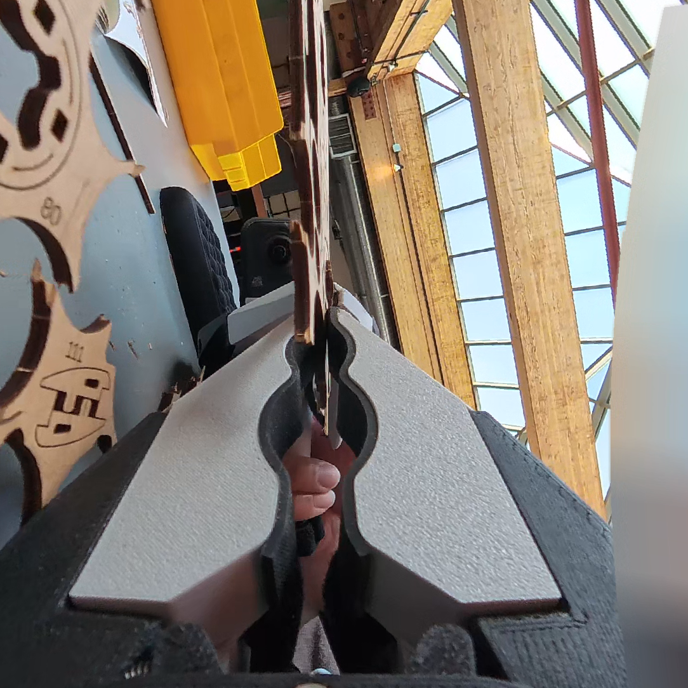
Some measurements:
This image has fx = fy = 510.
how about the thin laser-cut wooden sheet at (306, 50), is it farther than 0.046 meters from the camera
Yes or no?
yes
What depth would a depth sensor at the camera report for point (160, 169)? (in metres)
0.341 meters
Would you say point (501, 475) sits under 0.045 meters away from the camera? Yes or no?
no
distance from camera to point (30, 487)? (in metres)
0.079 meters
